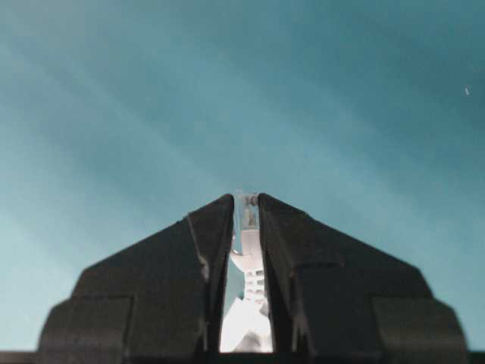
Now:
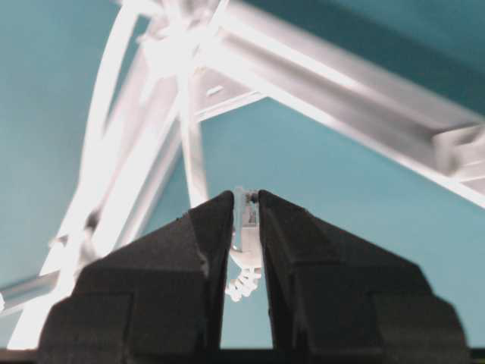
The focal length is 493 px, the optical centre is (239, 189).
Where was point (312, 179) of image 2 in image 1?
out of view
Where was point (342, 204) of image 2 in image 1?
out of view
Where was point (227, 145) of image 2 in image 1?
out of view
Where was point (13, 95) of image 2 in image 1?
out of view
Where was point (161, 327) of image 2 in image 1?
on the gripper
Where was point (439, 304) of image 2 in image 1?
on the gripper
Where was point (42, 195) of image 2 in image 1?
out of view
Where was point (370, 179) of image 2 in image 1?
out of view
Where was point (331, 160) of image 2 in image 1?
out of view
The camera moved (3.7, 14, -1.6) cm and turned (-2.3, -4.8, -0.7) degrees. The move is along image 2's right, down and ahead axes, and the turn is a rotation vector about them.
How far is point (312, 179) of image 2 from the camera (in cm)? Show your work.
Match in image 1: out of view, so can't triangulate
Depth by eye ≈ 24.2 cm
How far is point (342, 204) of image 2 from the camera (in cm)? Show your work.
Match in image 1: out of view, so can't triangulate
Depth by eye ≈ 23.8 cm
